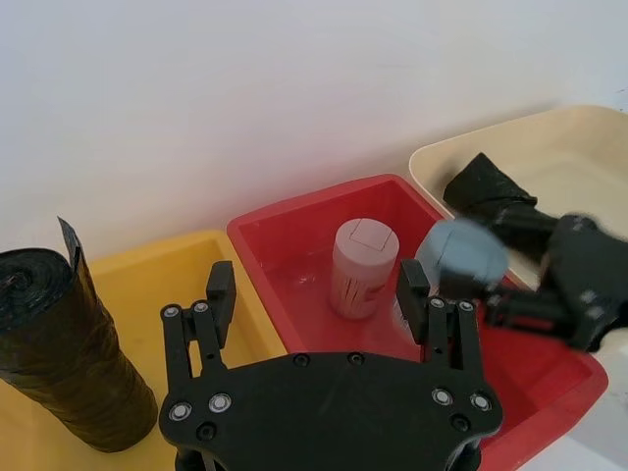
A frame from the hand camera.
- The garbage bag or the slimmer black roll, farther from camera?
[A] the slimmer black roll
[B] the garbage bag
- B
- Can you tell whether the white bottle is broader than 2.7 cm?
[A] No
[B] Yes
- B
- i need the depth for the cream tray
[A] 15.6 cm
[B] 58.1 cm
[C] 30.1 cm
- B
